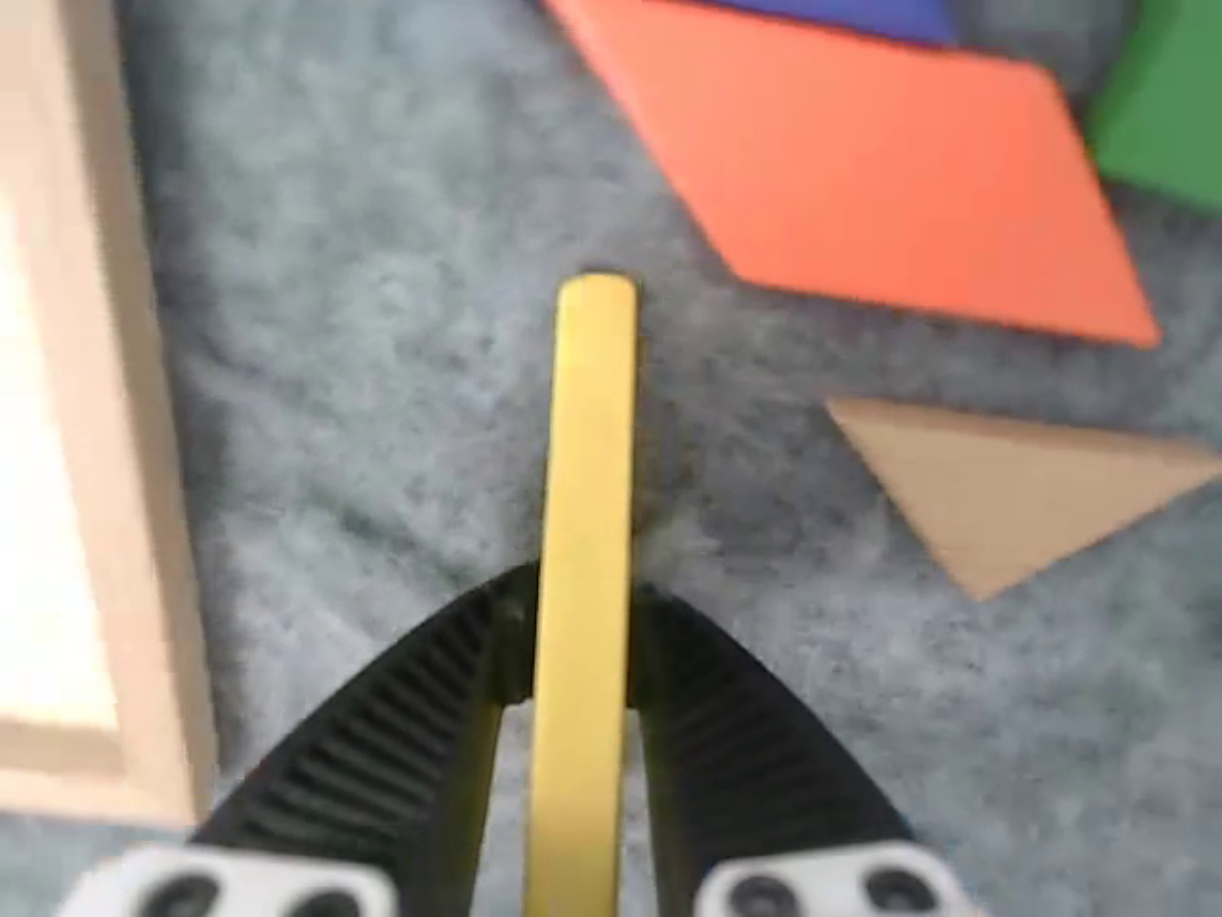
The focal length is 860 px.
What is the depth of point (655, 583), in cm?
11.9
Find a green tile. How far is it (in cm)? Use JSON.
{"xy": [1165, 115], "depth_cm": 8.2}
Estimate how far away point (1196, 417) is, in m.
0.11
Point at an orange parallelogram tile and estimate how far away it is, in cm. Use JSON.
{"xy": [860, 161], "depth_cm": 8.6}
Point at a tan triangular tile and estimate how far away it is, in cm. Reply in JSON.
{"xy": [1022, 488], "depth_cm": 10.3}
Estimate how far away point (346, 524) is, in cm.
11.6
